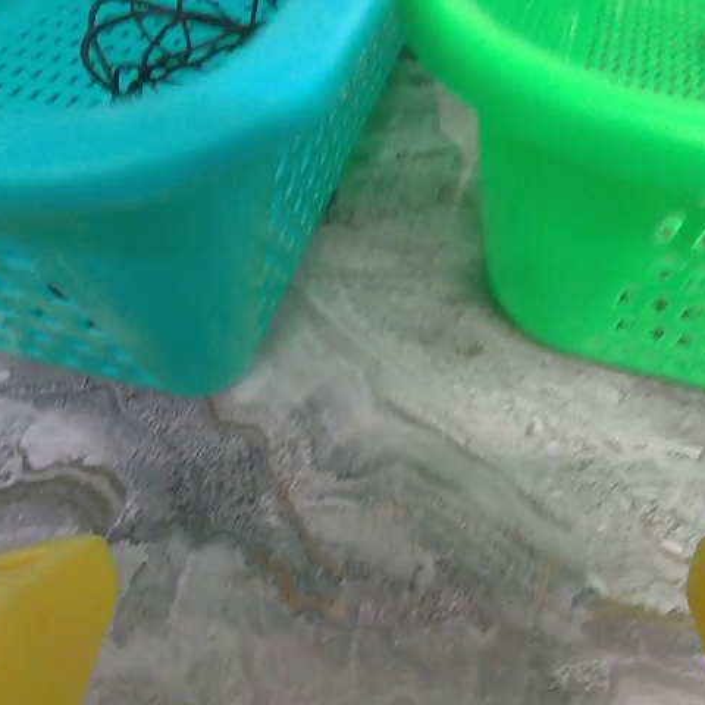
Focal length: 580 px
Input: With a tolerance of 3.9 centimetres, is the gripper pointed at the green basket at pixel [669, 231]? True or false?
Output: false
Input: In the end effector's frame, what displacement reaches the teal basket at pixel [121, 241] in cm? Answer in a sentence.
Output: You'd move 4.1 centimetres left, 5.0 centimetres up and 1.3 centimetres forward.
